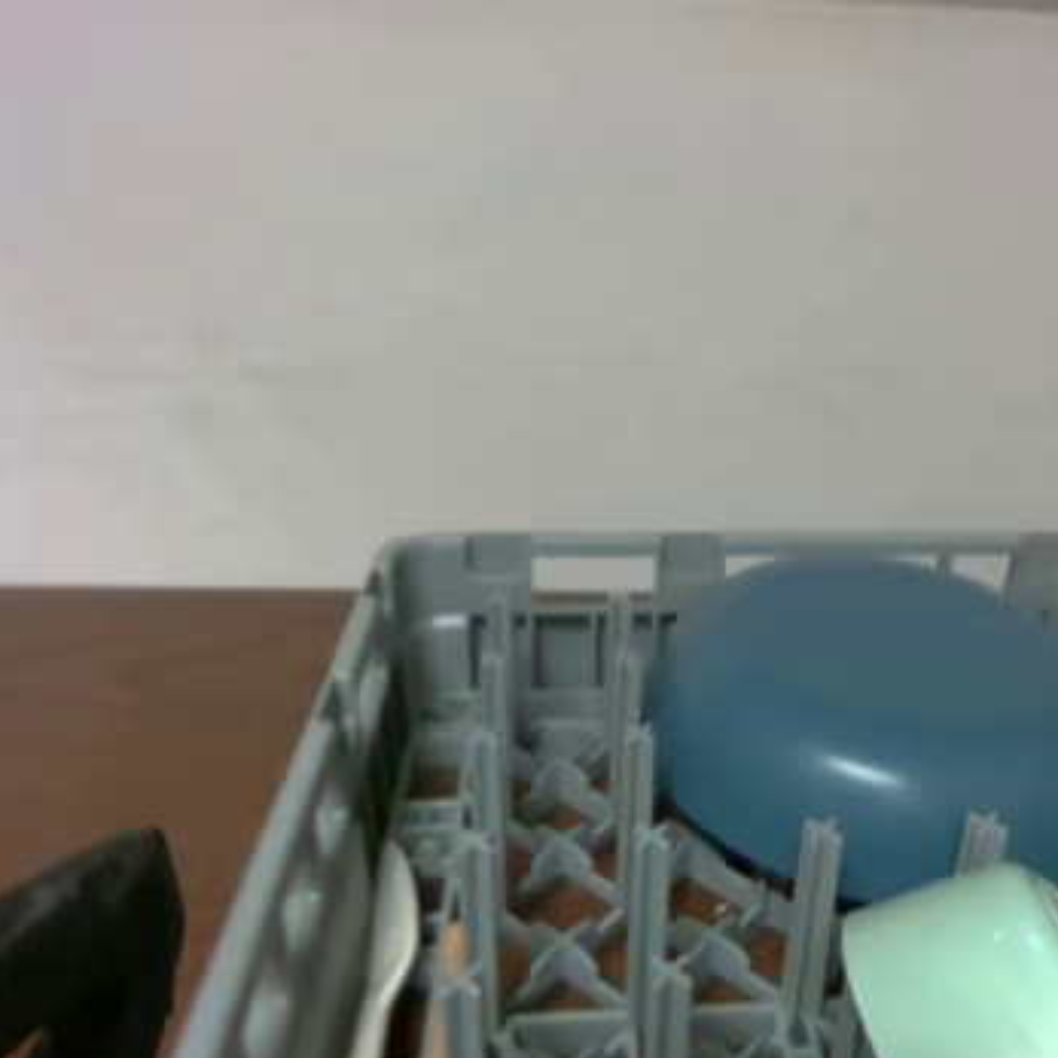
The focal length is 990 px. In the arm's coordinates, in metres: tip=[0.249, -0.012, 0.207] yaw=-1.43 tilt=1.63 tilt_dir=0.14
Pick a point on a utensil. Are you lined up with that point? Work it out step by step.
Utensil: pixel (394, 910)
Going straight down, the gripper lands: below the picture
Error right in the picture ≈ -0.095 m
Error up in the picture ≈ 0.208 m
Picture right, in the arm's axes = (cos(yaw), sin(yaw)) = (cos(-1.43), sin(-1.43)) = (0.140, -0.990)
Picture up, in the arm's axes = (-sin(yaw), cos(yaw)) = (0.990, 0.140)
Move = error right * picture right + error up * picture up = -0.095 * (0.140, -0.990) + 0.208 * (0.990, 0.140) = (0.193, 0.123) m
Target = tip + move = (0.249, -0.012) + (0.193, 0.123) = (0.442, 0.111) m
Distance to move = sqrt(0.193^2 + 0.123^2) = 0.229 m
Lined up (within 0.02 m)? 0.229 >= 0.02, so no
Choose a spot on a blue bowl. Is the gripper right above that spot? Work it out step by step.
Blue bowl: pixel (870, 702)
Going straight down, the gripper lands: below the picture
Error right in the picture ≈ 0.079 m
Error up in the picture ≈ 0.252 m
Picture right, in the arm's axes = (cos(yaw), sin(yaw)) = (cos(-1.43), sin(-1.43)) = (0.140, -0.990)
Picture up, in the arm's axes = (-sin(yaw), cos(yaw)) = (0.990, 0.140)
Move = error right * picture right + error up * picture up = 0.079 * (0.140, -0.990) + 0.252 * (0.990, 0.140) = (0.261, -0.043) m
Target = tip + move = (0.249, -0.012) + (0.261, -0.043) = (0.510, -0.055) m
Distance to move = sqrt(0.261^2 + (-0.043)^2) = 0.265 m
Lined up (within 0.02 m)? 0.265 >= 0.02, so no
